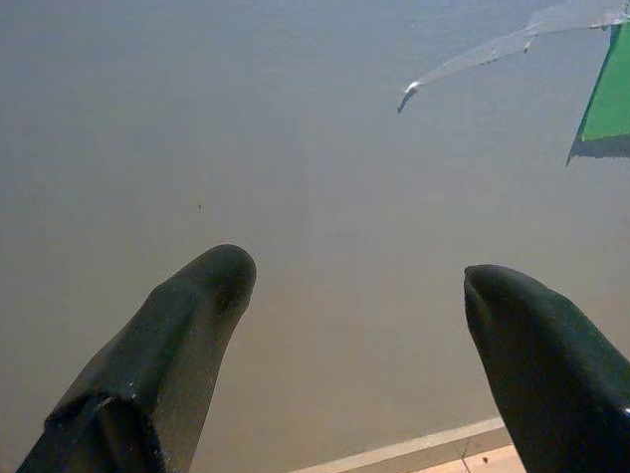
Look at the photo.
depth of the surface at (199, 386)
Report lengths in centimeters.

7.4 centimeters.

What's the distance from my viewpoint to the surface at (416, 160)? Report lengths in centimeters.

34.7 centimeters.

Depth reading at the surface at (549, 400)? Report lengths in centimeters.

6.7 centimeters.

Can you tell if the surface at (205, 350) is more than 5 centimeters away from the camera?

Yes.

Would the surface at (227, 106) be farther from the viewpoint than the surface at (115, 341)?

Yes.

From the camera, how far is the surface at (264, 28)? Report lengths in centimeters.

26.3 centimeters.

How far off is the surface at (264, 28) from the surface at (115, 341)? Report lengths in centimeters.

24.9 centimeters.

